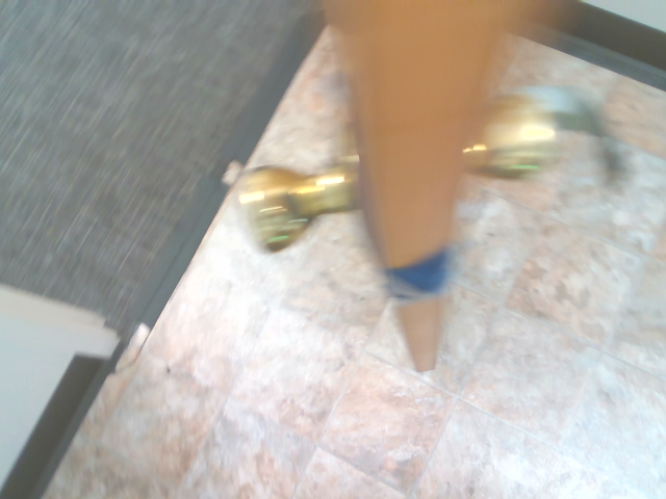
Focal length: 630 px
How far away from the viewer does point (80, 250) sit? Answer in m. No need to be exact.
Approx. 1.29m
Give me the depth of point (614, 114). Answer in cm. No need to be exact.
Approx. 123cm
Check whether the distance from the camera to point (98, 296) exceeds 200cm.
No
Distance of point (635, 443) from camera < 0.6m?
No
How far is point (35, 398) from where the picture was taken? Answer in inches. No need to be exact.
Approx. 43in
